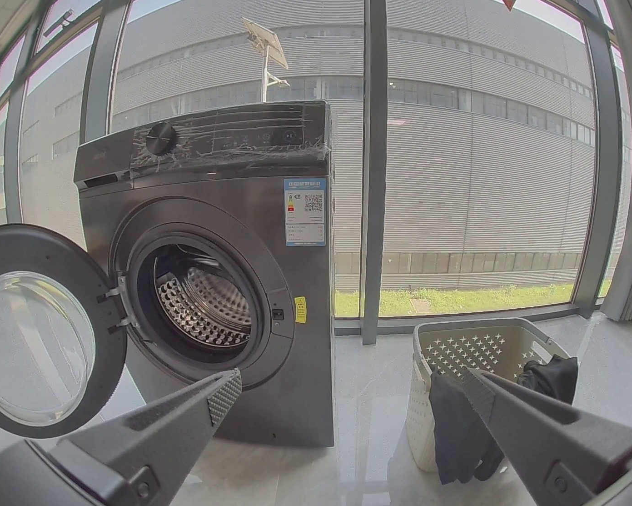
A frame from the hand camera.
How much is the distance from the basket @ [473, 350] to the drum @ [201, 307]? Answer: Straight line: 82.2 centimeters.
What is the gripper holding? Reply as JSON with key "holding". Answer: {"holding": null}
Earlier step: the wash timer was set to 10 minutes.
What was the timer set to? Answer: The timer was set to 10 minutes.
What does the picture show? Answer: A dark front-loading washing machine with its door open stands by large windows, with a pale basket of black clothes to its right and two gripper jaws in front.
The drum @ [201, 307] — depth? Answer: It's about 65.8 centimeters away.
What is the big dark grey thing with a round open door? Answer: A washing machine
